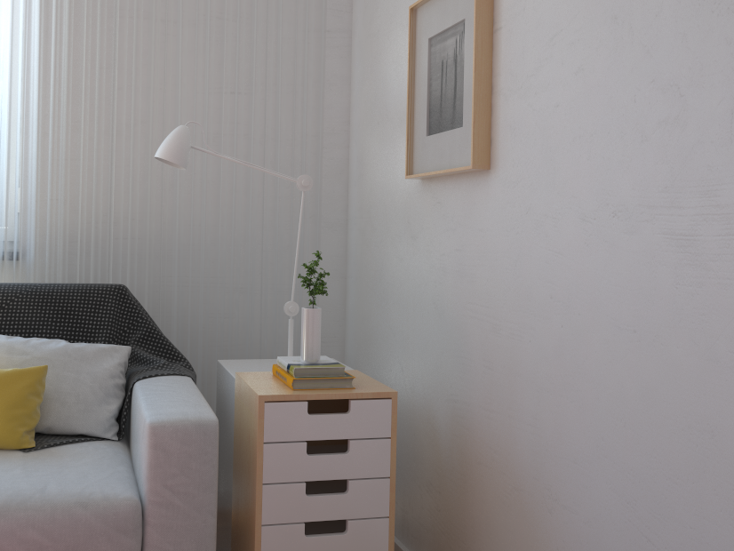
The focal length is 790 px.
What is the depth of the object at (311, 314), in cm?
201.6
